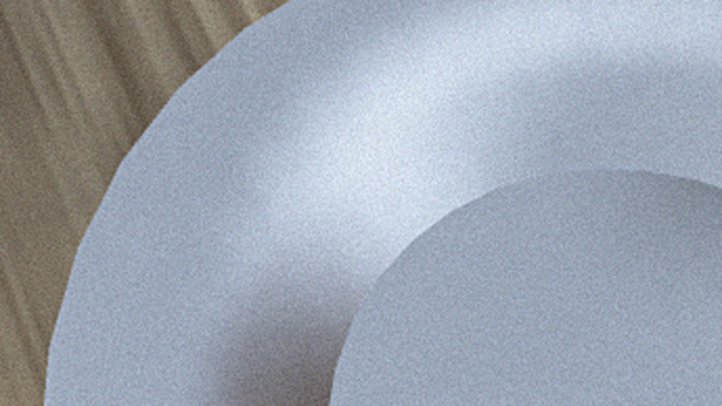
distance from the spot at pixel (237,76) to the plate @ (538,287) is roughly 5 centimetres
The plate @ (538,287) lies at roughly 18 centimetres from the camera.
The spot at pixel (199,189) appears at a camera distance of 17 centimetres.
